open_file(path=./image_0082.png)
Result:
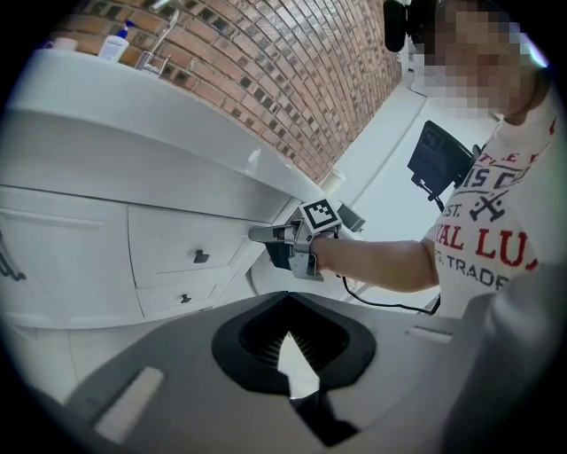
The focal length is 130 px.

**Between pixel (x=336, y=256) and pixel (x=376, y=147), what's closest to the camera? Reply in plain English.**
Closer: pixel (x=336, y=256)

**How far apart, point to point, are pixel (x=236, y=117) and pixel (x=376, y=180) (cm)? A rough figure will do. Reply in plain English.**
My estimate is 139cm.

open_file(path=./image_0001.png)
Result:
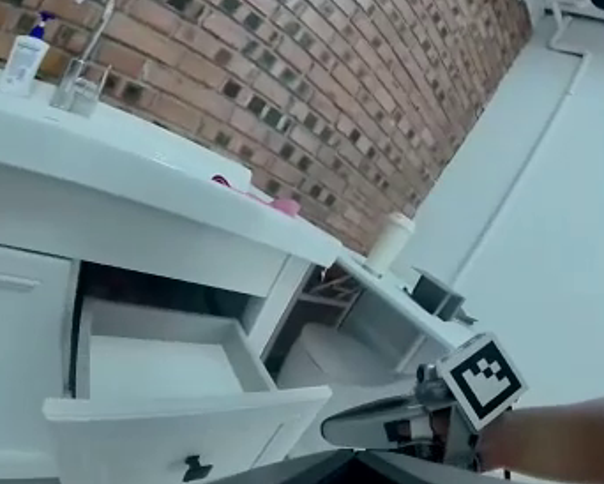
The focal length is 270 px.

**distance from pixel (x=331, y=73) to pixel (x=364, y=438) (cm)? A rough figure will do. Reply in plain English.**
124cm

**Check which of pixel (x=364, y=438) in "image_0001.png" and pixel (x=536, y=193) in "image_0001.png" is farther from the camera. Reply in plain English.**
Pixel (x=536, y=193) in "image_0001.png" is the farther one.

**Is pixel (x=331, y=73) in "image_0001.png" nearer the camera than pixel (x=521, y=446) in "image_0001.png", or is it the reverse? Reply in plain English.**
Pixel (x=521, y=446) in "image_0001.png" is the nearer one.

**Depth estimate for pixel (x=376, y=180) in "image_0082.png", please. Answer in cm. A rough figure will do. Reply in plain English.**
123cm or so.

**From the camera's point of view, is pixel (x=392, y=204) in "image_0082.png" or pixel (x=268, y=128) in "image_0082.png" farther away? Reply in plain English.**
Pixel (x=392, y=204) in "image_0082.png" is the more distant one.

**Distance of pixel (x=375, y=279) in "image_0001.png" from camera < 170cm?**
yes

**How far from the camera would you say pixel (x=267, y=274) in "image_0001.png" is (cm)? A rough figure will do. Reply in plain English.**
The depth is 47cm.

